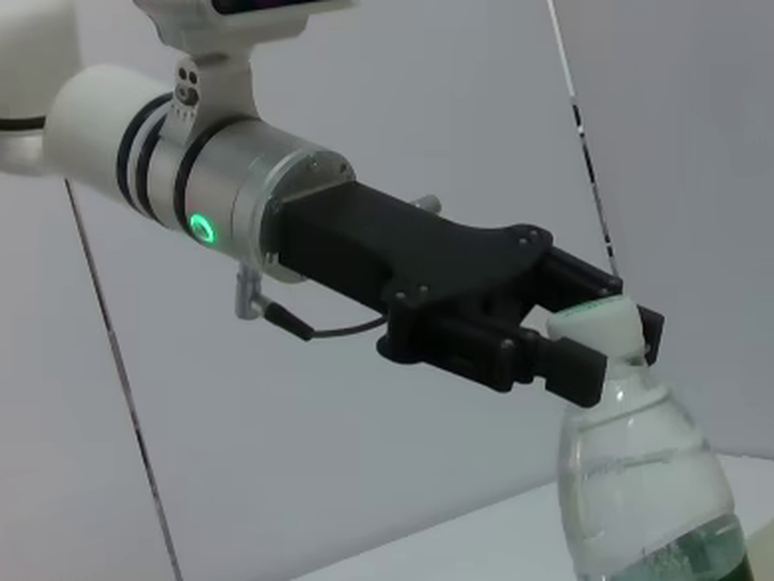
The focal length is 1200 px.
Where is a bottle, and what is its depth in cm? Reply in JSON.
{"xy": [653, 530], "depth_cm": 40.7}
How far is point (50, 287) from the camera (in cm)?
84.0
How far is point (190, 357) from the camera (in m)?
0.873
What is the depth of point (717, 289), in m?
0.887
